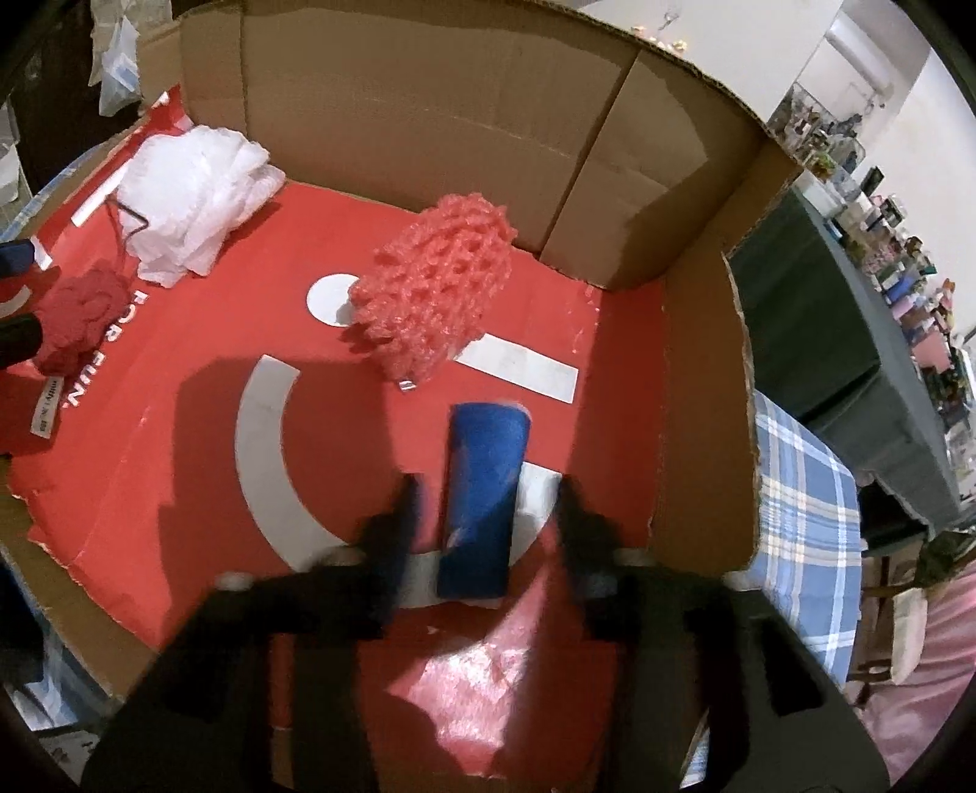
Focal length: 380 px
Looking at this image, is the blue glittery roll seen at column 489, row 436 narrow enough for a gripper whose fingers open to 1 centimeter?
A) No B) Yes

A

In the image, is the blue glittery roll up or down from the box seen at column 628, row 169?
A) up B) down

B

